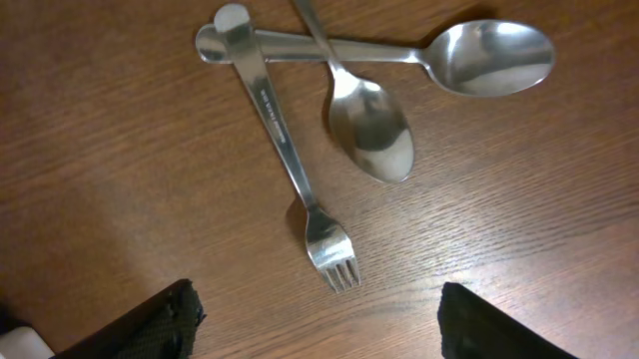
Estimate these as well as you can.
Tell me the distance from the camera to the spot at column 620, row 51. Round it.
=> Around 20 cm.
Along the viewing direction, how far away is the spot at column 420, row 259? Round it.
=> Around 23 cm.
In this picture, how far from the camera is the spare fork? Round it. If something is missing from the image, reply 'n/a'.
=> Around 20 cm.
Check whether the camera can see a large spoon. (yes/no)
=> Yes.
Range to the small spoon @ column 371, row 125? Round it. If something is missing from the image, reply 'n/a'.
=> Around 18 cm.
